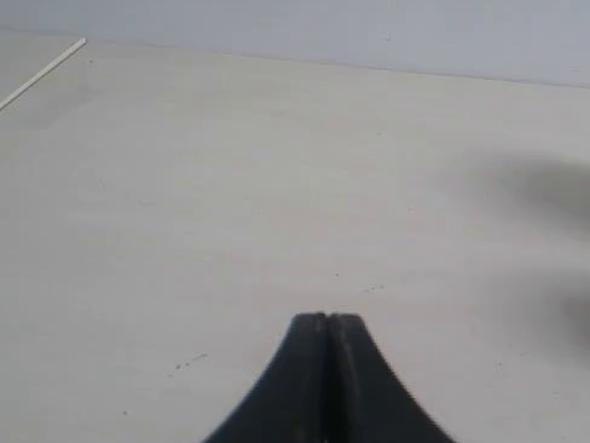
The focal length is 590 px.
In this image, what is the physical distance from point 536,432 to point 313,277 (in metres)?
0.16

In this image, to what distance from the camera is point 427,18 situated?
0.61 metres

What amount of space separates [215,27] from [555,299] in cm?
46.8

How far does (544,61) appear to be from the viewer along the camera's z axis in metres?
0.62

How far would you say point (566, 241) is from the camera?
422 millimetres

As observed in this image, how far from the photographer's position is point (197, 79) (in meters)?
0.63

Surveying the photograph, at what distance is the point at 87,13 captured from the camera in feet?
2.25

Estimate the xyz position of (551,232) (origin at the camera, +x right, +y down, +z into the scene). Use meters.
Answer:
(0.188, 0.008, 0.430)

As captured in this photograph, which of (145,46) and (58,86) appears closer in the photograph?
(58,86)

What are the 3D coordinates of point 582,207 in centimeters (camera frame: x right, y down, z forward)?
(22.4, -1.1, 45.5)

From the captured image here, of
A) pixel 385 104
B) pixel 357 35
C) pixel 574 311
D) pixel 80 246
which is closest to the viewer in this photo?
pixel 574 311

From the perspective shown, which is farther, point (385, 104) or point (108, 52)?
point (108, 52)

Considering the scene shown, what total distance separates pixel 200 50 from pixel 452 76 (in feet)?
0.95

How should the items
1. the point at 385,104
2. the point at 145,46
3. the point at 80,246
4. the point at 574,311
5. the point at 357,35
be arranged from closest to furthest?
1. the point at 574,311
2. the point at 80,246
3. the point at 385,104
4. the point at 357,35
5. the point at 145,46

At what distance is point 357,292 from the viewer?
0.38 m

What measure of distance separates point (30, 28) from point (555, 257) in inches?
24.66

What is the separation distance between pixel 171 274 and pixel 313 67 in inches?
13.91

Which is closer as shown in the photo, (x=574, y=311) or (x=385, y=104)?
(x=574, y=311)

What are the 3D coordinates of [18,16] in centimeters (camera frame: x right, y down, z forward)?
(-31.8, -23.7, 70.4)

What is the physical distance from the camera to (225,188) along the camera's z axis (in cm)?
47.2

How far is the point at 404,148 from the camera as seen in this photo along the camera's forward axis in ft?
1.72

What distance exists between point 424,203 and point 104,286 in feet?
0.78

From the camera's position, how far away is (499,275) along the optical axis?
39.3 cm
